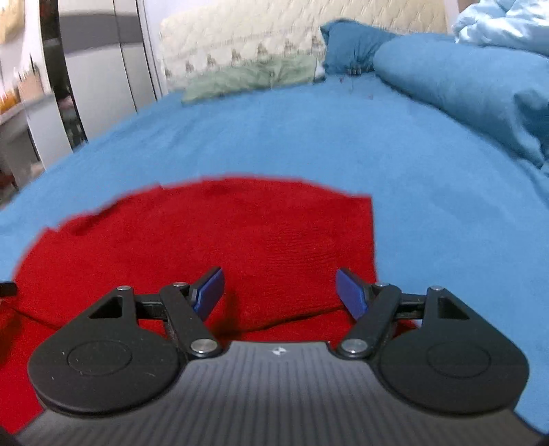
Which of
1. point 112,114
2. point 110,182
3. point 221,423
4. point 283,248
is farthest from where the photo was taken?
point 112,114

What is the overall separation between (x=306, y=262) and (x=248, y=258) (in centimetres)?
3.5

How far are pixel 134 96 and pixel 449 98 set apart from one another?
1.749m

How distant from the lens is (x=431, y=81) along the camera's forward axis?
17.65 inches

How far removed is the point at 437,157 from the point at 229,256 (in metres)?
0.255

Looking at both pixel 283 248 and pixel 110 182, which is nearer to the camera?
pixel 283 248

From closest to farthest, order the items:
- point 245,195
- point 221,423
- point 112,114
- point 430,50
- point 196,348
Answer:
point 221,423, point 196,348, point 245,195, point 430,50, point 112,114

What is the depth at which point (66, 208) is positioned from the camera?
298mm

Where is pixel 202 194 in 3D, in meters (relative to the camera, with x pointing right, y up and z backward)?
(-0.066, 0.020, -0.217)

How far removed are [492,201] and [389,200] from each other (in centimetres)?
10.8

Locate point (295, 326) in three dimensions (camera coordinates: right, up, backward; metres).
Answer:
(0.009, -0.054, -0.118)

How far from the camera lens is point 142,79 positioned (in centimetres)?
142.9

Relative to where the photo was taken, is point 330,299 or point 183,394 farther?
point 330,299

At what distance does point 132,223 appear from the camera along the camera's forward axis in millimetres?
199

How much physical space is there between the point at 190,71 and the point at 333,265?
1.656 m

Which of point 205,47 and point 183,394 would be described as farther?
point 205,47

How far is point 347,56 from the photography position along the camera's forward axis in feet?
3.477

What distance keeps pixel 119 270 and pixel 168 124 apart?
0.605m

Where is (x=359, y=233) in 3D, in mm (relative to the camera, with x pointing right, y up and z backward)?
(54, -10, -161)

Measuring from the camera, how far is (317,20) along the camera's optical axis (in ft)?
3.660

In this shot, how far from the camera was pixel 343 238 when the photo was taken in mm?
157

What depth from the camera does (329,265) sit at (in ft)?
0.466

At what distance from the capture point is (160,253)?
0.167 meters
